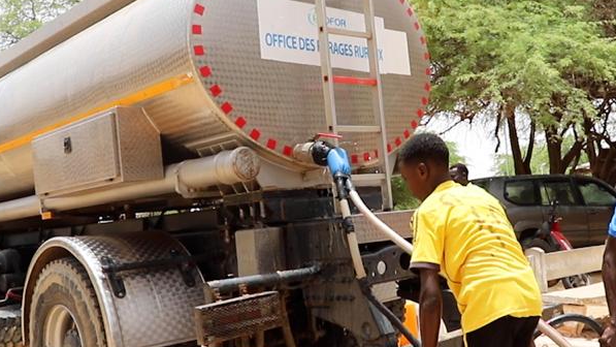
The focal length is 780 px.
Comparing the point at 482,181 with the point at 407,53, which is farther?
the point at 482,181

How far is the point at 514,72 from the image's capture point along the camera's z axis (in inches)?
404

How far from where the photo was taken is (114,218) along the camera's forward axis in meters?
6.20

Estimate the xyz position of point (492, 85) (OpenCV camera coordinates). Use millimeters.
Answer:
(2472, -1181, 10316)

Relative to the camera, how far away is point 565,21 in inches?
428

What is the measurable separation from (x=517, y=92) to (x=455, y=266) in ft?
26.3

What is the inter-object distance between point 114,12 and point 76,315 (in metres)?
2.09

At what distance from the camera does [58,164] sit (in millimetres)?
5259

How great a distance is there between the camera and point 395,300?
175 inches

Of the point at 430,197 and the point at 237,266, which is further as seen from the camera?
the point at 237,266

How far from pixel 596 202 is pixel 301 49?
8.77 metres

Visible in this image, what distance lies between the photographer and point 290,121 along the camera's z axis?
14.7 feet

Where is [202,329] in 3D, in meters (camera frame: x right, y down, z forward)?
(-0.53, 0.79, 4.02)

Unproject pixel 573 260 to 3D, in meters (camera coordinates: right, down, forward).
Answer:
(2.75, 0.90, 7.93)

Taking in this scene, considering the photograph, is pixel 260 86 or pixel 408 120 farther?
pixel 408 120

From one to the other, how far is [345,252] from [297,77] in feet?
3.48

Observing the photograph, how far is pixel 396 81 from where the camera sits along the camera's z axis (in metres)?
5.16

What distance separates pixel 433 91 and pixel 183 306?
306 inches

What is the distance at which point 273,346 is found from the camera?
470 centimetres

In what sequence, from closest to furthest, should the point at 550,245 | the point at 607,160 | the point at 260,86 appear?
the point at 260,86 < the point at 550,245 < the point at 607,160

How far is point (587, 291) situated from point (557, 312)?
307 centimetres

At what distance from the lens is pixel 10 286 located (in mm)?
6912

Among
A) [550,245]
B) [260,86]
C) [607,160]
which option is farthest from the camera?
[607,160]
